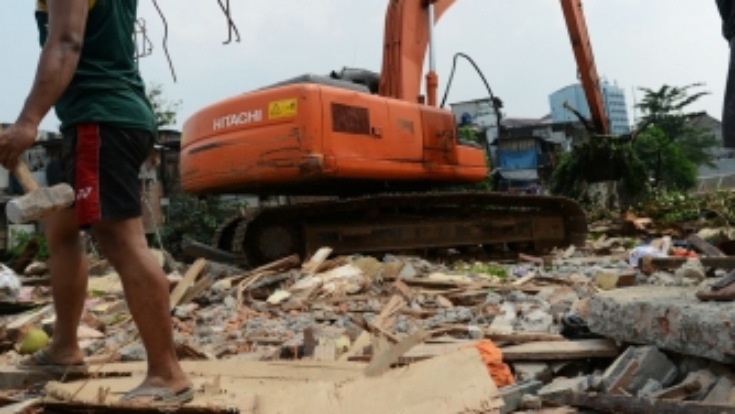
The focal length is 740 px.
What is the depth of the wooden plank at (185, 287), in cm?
531.2
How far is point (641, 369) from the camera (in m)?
2.467
